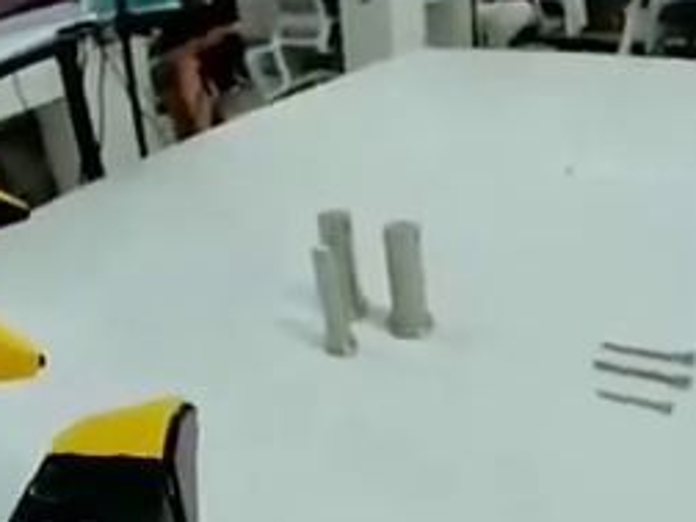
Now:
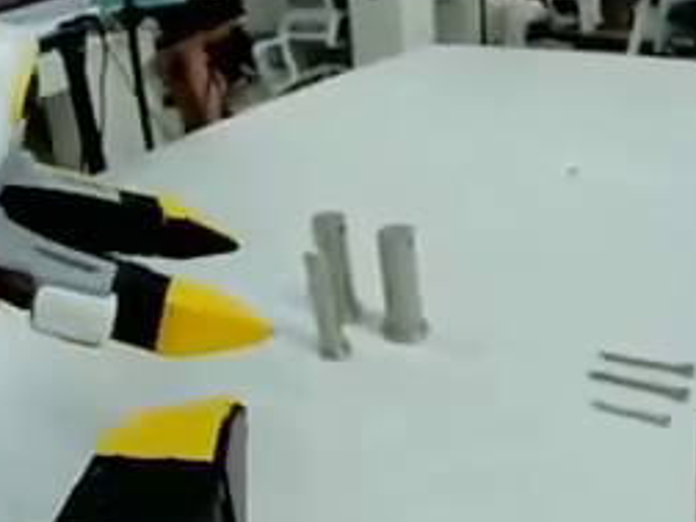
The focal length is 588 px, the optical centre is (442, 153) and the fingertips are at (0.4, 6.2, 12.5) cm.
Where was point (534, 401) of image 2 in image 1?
[540, 393]
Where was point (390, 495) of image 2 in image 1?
[402, 485]
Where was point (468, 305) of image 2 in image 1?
[470, 298]
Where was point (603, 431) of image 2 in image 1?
[609, 420]
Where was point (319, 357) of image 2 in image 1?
[326, 353]
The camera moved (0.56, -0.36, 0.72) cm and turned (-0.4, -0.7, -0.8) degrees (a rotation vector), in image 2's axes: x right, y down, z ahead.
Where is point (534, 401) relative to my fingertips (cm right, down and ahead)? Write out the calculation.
Match in image 1: (540, 393)
Lens distortion: too large to triangulate
Depth ≈ 26.2 cm
Right of the camera ≈ 4.4 cm
Down from the camera ≈ 11.9 cm
From the fingertips = (right, down, depth) − fingertips = (4.4, 11.9, 26.2) − (0.4, 6.2, 12.5) = (4.0, 5.7, 13.7) cm
Would the fingertips close on that exact spot? no
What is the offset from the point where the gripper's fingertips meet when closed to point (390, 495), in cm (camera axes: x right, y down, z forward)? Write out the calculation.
Match in image 1: (402, 485)
Lens distortion: too large to triangulate
Depth ≈ 21.1 cm
Right of the camera ≈ -2.1 cm
Down from the camera ≈ 14.0 cm
From the fingertips = (right, down, depth) − fingertips = (-2.1, 14.0, 21.1) − (0.4, 6.2, 12.5) = (-2.5, 7.8, 8.6) cm
Would the fingertips close on that exact spot? no
